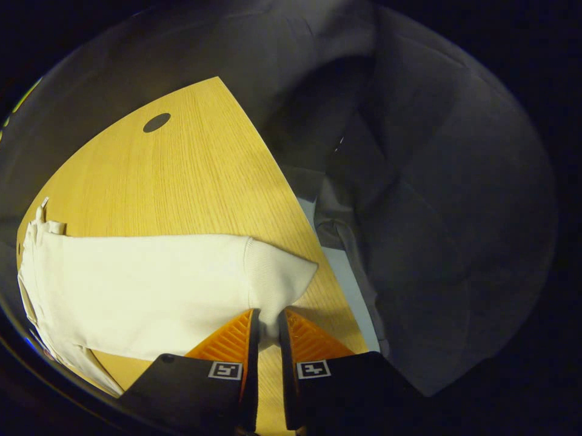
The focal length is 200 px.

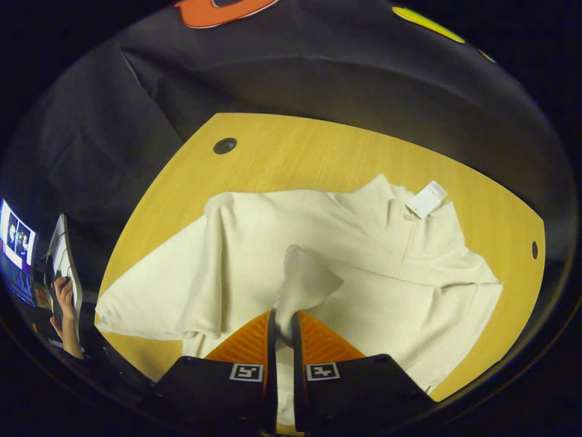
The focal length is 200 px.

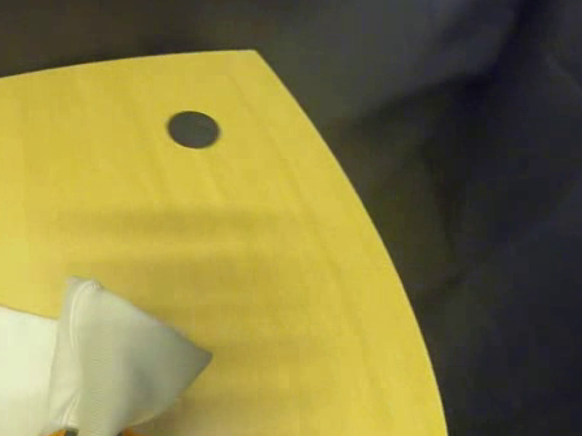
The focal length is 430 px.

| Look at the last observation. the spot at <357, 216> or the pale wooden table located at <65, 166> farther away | spot at <357, 216> |
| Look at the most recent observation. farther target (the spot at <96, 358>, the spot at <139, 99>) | spot at <139, 99> |
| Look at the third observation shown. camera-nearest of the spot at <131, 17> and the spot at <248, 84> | spot at <131, 17> |
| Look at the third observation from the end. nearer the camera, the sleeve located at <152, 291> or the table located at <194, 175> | sleeve |
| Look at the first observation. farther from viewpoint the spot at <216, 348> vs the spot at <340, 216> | spot at <340, 216> |
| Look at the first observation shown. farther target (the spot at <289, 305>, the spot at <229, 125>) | spot at <229, 125> |
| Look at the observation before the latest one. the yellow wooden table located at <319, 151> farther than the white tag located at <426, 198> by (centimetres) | 8.5 |
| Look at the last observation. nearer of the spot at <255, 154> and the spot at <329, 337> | spot at <329, 337> |
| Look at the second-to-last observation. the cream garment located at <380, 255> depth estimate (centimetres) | 24.8 |
